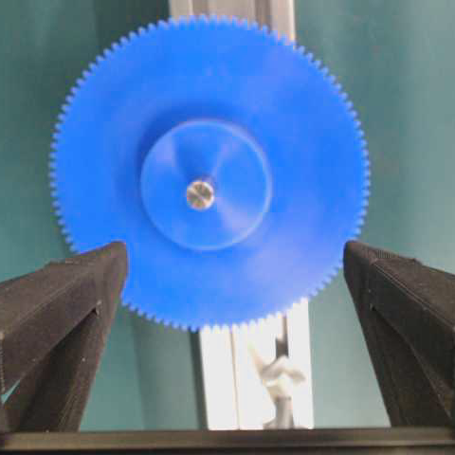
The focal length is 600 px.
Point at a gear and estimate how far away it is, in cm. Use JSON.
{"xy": [272, 143], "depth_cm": 28.3}
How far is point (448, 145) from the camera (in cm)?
33.1
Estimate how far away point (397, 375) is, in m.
0.130
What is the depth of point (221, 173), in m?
0.278
